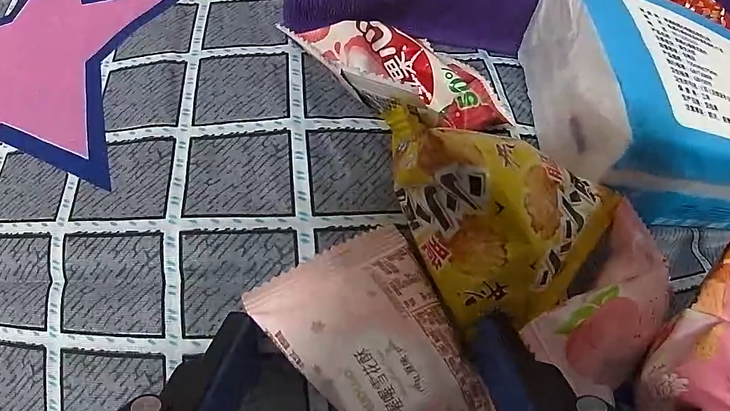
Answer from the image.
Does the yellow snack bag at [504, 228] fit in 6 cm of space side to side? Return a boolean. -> True
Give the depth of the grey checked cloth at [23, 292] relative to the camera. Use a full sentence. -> The camera is 10.9 cm from the grey checked cloth at [23, 292].
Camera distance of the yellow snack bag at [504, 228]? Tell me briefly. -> Roughly 9.6 cm.
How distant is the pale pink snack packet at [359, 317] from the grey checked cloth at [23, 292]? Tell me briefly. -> ~11.3 cm
